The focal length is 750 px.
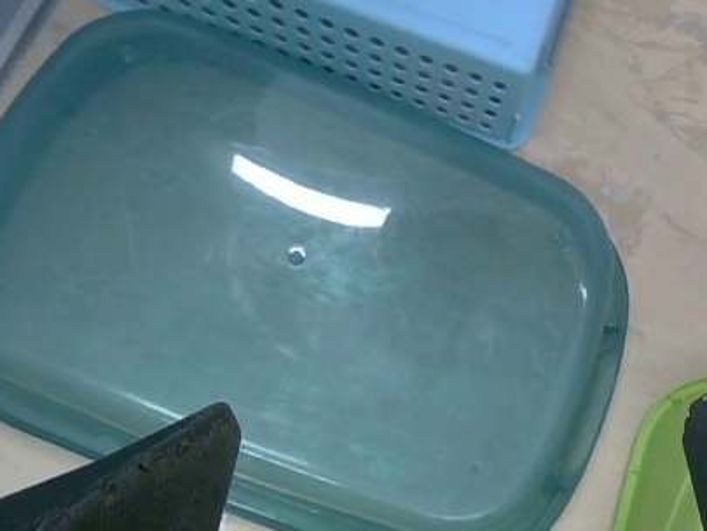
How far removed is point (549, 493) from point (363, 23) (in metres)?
0.279

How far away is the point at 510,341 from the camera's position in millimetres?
382

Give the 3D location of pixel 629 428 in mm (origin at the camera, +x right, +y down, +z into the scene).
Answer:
(168, 100, 435)

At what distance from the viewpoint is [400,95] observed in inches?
18.57

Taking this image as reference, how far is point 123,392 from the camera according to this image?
387 millimetres

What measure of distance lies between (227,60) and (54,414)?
21.3 centimetres

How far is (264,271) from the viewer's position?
1.341ft

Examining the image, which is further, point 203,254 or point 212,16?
point 212,16

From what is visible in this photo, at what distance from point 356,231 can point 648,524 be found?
0.755 ft

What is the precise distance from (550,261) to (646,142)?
152 millimetres

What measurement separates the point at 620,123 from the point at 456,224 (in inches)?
6.50

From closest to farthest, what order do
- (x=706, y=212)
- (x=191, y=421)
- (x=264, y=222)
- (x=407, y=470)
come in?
(x=191, y=421) < (x=407, y=470) < (x=264, y=222) < (x=706, y=212)

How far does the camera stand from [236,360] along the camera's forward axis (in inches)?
15.40

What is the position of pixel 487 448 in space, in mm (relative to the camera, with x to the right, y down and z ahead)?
(66, 90, 362)

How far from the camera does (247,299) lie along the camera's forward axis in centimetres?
40.4

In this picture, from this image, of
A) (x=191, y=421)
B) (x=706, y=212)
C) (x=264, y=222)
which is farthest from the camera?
(x=706, y=212)

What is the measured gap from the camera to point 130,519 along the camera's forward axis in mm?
111

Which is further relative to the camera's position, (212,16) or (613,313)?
(212,16)

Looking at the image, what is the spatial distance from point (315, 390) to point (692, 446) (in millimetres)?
255

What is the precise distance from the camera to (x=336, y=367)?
15.01 inches

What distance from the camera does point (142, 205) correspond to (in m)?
0.423

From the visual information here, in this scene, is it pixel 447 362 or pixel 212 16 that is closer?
pixel 447 362

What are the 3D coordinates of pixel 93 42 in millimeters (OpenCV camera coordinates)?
(-134, -118, 438)
